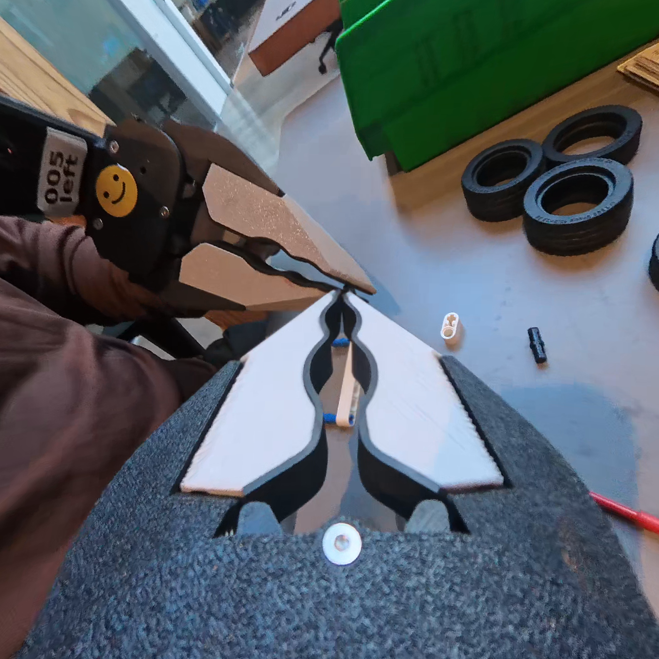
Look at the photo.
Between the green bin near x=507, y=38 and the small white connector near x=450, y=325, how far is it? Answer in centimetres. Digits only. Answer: 17.4
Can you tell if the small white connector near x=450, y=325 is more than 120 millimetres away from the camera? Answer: yes
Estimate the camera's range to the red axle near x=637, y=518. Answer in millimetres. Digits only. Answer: 102
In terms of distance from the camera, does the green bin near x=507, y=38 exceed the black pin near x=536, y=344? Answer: yes
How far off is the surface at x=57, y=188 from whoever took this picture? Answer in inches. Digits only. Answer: 6.5
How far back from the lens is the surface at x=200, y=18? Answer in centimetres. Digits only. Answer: 448.2
